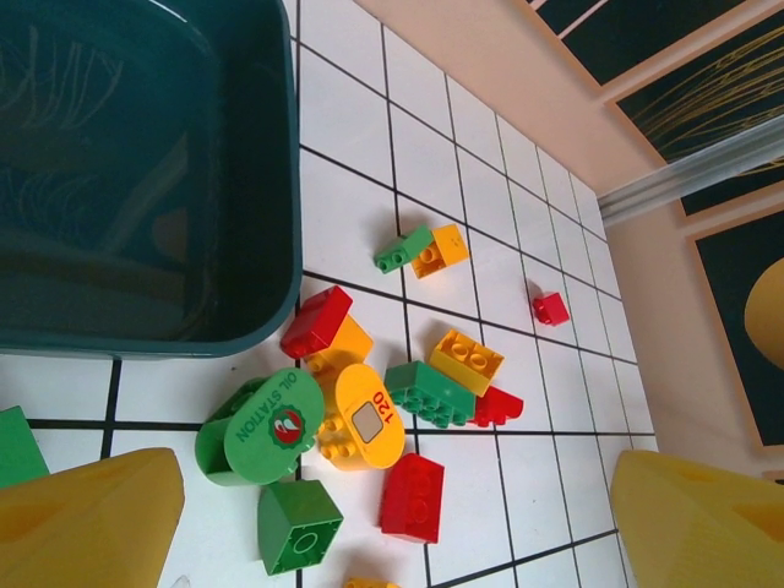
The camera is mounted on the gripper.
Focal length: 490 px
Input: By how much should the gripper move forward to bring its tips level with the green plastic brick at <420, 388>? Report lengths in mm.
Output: 189 mm
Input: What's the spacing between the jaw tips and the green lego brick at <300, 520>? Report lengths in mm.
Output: 162 mm
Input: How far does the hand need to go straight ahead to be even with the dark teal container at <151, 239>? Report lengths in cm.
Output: 16.8 cm
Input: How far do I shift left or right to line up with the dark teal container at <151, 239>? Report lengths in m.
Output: left by 0.126 m
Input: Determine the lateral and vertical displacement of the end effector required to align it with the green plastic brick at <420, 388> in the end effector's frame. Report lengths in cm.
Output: right by 1.8 cm and down by 12.3 cm
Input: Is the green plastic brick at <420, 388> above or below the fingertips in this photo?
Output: above
